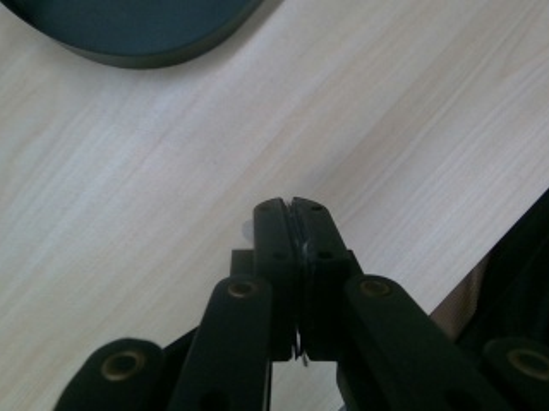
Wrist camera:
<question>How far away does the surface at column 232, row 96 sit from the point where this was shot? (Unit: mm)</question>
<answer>203 mm or so.</answer>
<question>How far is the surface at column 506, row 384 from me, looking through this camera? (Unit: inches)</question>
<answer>2.1 in from the camera.</answer>
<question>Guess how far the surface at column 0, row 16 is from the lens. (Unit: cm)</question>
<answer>Estimated at 17.9 cm.</answer>
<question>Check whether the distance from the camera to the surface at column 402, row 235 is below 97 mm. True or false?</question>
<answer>False</answer>
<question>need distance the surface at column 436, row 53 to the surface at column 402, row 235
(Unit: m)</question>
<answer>My estimate is 0.107 m.</answer>
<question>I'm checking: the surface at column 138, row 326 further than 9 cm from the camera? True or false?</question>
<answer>True</answer>
